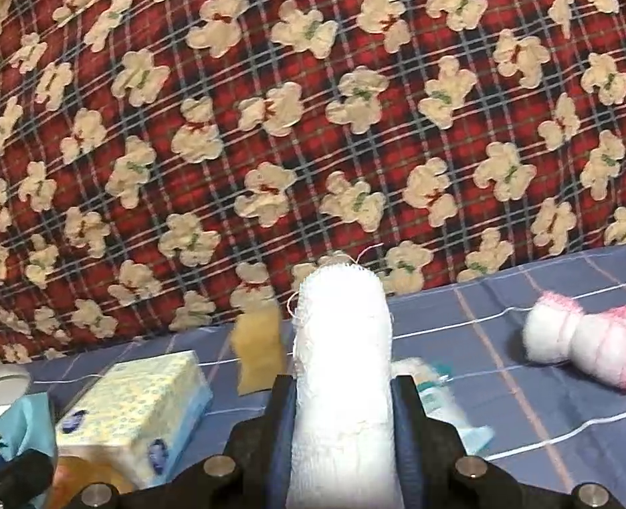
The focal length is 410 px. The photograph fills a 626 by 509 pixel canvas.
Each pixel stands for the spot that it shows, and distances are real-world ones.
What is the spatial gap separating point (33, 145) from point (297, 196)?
0.380 metres

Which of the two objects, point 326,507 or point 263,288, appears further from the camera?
point 263,288

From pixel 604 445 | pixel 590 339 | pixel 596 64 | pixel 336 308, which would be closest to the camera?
pixel 336 308

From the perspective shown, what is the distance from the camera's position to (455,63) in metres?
0.424

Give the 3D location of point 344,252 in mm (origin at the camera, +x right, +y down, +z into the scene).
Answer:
(38, -2, 495)

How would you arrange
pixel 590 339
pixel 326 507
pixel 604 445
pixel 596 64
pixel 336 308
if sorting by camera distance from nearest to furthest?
1. pixel 326 507
2. pixel 336 308
3. pixel 604 445
4. pixel 590 339
5. pixel 596 64

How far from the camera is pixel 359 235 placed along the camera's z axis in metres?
0.488

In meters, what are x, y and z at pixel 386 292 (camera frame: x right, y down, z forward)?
(0.092, 0.047, 0.506)

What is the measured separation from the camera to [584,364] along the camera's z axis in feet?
0.769

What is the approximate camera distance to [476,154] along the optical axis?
1.472 feet

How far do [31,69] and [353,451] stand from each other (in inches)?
24.98

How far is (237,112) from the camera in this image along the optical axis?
444 millimetres

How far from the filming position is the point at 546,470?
0.588ft

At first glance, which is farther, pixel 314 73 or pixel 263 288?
pixel 263 288

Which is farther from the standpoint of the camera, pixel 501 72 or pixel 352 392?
pixel 501 72

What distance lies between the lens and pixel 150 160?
18.04 inches

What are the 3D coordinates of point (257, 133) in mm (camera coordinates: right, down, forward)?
(-64, -137, 451)

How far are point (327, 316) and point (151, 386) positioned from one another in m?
0.223

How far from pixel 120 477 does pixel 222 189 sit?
1.107ft

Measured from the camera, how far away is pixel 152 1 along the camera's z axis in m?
0.408

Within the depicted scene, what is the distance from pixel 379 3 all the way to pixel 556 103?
0.790ft

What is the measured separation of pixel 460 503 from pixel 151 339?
54.4 centimetres

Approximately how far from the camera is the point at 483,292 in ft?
1.423
